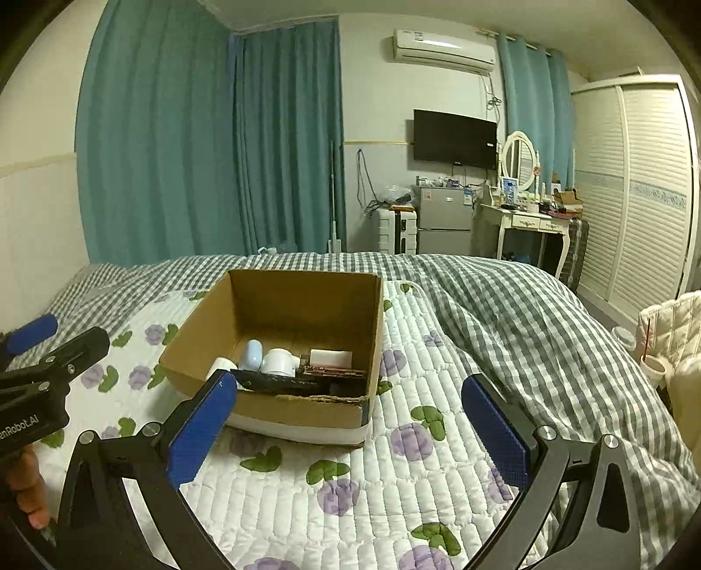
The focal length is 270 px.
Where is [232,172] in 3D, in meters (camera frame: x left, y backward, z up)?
(1.019, -2.023, 1.054)

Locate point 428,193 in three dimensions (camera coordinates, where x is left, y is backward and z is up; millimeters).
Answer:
(-543, -1730, 702)

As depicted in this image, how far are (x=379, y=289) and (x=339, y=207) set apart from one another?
2013 millimetres

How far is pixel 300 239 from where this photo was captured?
231.8 cm

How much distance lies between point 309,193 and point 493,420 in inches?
92.43

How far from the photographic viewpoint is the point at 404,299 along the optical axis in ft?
1.559

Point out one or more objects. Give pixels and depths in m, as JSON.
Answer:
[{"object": "pale blue rounded case", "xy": [253, 355], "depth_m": 0.326}, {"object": "cardboard box", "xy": [288, 407], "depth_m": 0.213}, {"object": "white jar", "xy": [279, 361], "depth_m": 0.316}]

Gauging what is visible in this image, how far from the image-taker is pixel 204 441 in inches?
2.77

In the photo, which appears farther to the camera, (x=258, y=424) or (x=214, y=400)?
(x=258, y=424)

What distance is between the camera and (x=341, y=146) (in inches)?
78.46

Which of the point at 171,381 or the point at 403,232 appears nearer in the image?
the point at 171,381

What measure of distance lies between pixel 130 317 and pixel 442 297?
582mm

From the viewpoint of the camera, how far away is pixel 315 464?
0.790 feet

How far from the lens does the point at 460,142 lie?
6.008ft

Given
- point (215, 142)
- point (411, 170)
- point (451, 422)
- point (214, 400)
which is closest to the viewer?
point (214, 400)

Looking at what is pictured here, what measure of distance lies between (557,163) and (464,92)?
1.103m

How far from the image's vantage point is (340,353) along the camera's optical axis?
0.333 m

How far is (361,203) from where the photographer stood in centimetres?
217.2
